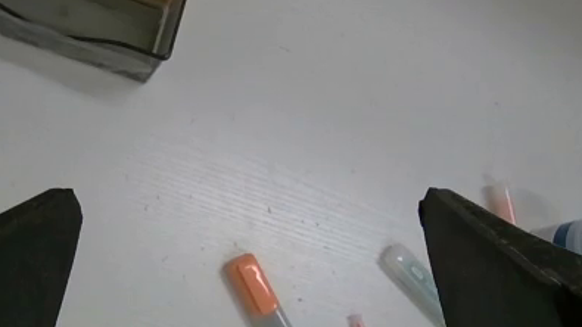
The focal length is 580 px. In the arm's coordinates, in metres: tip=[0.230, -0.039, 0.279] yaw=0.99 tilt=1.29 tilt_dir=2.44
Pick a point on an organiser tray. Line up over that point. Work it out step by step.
Organiser tray: pixel (55, 27)
Spot straight below the gripper: (104, 301)
Error right in the image ≈ -0.057 m
Error up in the image ≈ 0.194 m
Image right, in the arm's axes = (cos(yaw), sin(yaw)) = (cos(0.99), sin(0.99)) = (0.549, 0.836)
Image up, in the arm's axes = (-sin(yaw), cos(yaw)) = (-0.836, 0.549)
Move = error right × image right + error up × image up = -0.057 × (0.549, 0.836) + 0.194 × (-0.836, 0.549) = (-0.193, 0.059) m
Target = tip + move = (0.230, -0.039) + (-0.193, 0.059) = (0.037, 0.020) m
Distance to move = √((-0.193)² + 0.059²) = 0.202 m
Lined up already (within 0.02 m)? 0.202 ≥ 0.02, so no
